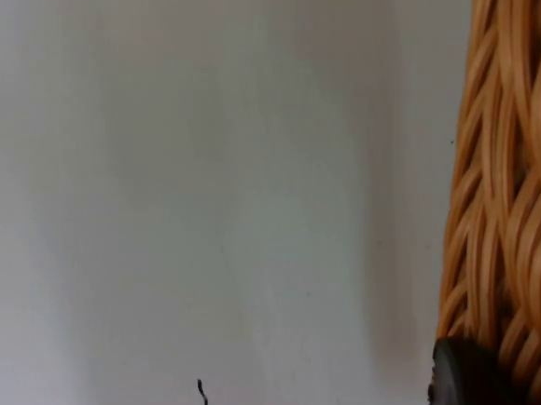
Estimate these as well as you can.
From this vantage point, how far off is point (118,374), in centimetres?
17.7 centimetres.

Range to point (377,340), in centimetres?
21.5 centimetres.

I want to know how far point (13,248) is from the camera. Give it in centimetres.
15.9 centimetres.

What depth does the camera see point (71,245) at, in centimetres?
16.5 centimetres.

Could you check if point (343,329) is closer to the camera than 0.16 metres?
No.

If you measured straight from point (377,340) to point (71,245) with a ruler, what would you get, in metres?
0.117 metres.

